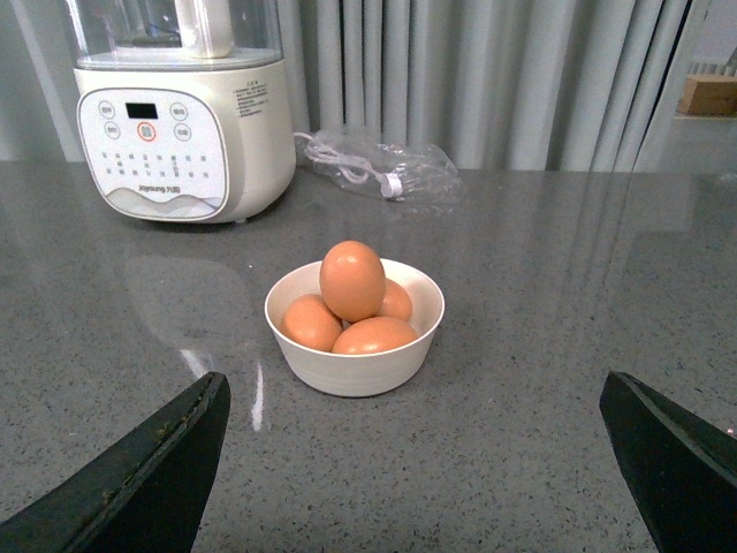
measured depth of the egg at (351, 281) (millimeters) = 281
nearest to cam (the point at (709, 529)|the point at (328, 278)) = point at (709, 529)
measured depth of the point at (320, 252) (millimeters) = 471
distance from camera to the point at (633, 456) (millimeters) = 90
